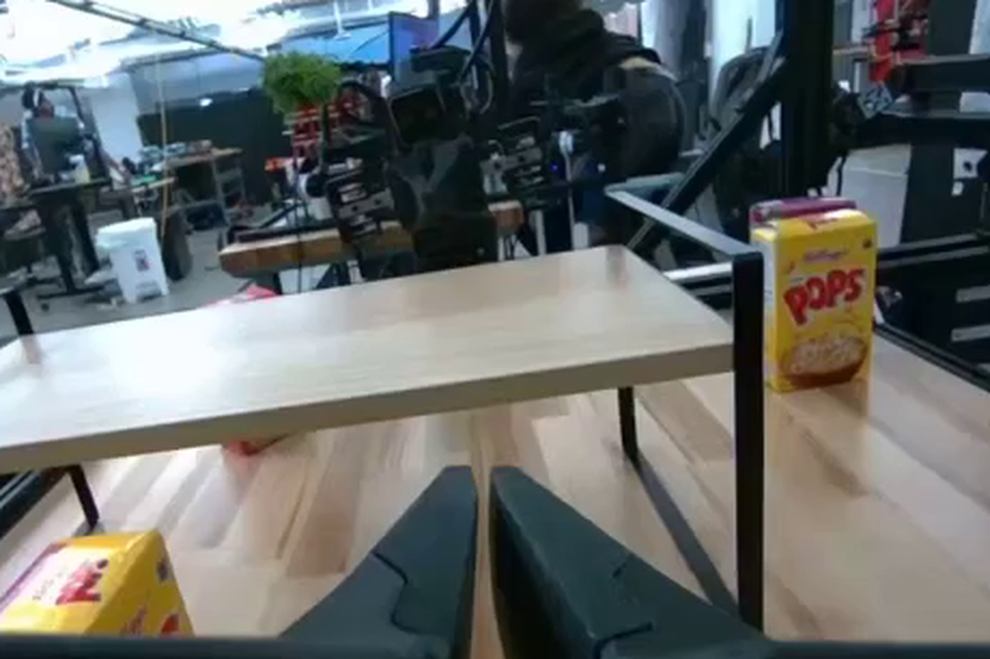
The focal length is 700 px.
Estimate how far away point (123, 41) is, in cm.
369.6
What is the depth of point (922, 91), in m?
0.689
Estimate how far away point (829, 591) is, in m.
0.330
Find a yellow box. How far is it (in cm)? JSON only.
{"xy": [818, 246], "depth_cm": 49.5}
